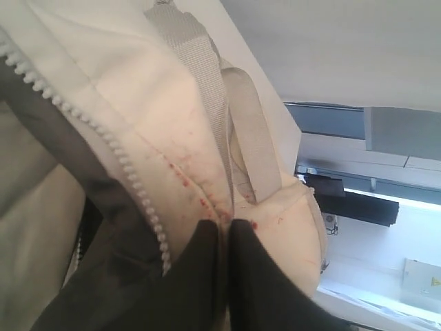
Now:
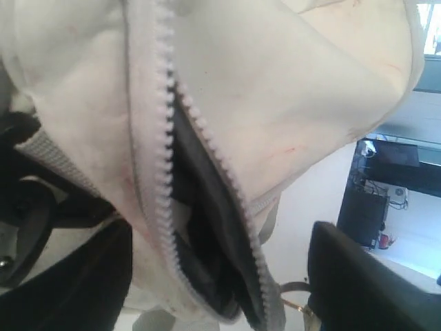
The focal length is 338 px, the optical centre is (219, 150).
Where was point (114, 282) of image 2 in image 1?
on the gripper
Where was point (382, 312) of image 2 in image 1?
on the gripper
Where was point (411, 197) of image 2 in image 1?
[340, 223]
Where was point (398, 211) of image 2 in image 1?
[330, 236]
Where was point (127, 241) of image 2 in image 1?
on the gripper
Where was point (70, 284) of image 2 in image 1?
on the gripper
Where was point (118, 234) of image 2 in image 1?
on the gripper
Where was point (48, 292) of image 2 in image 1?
on the gripper
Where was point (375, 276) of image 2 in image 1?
on the gripper
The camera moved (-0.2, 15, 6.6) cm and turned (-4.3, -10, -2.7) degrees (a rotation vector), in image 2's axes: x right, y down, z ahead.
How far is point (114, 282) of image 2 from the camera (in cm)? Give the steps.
Match in image 1: it moves with the camera, so can't triangulate
Depth by eye ≈ 10.0 cm
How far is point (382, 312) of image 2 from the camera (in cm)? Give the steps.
Match in image 1: it moves with the camera, so can't triangulate
Depth by eye ≈ 7.3 cm
